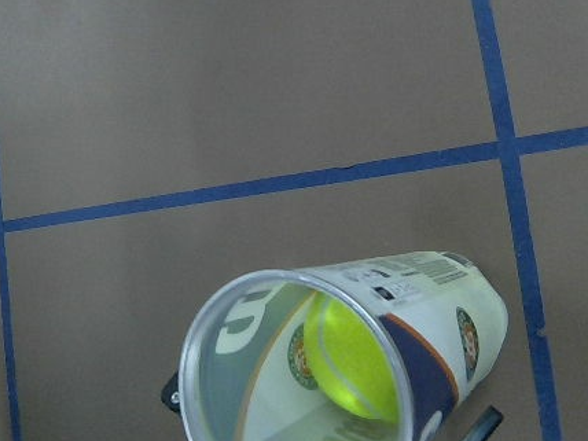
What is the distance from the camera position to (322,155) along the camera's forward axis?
1.339ft

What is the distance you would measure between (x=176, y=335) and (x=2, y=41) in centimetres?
28.8

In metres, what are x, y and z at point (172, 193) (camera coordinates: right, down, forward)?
(-0.087, -0.020, 0.450)

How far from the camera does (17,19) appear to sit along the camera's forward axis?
500mm

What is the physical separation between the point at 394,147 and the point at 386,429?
0.613 ft

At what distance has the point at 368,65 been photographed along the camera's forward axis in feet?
1.296

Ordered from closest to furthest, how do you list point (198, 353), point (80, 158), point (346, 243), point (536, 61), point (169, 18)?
point (198, 353), point (536, 61), point (346, 243), point (169, 18), point (80, 158)

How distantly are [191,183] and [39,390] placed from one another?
0.218 m

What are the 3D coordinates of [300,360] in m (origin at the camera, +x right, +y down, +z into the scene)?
(0.002, 0.057, 0.263)

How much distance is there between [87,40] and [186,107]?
10.7 centimetres

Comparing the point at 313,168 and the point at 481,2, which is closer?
the point at 481,2

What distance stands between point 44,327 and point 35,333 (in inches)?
0.45

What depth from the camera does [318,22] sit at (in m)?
0.406

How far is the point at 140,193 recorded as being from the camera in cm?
46.0

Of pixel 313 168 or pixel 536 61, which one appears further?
pixel 313 168

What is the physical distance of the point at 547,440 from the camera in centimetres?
36.6

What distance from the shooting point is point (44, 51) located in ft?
1.606

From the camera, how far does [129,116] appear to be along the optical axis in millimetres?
461

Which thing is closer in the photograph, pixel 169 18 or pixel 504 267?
pixel 504 267

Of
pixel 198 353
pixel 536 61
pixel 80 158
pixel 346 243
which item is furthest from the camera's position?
pixel 80 158

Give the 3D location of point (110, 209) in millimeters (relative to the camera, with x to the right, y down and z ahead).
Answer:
(-139, -8, 470)

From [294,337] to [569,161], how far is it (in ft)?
0.643

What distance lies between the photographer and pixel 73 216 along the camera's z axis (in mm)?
484
